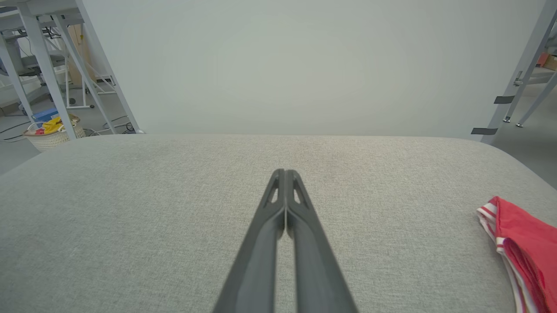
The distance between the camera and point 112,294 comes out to 0.21 m.
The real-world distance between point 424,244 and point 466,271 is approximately 0.04 m.
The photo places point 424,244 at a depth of 0.23 m.
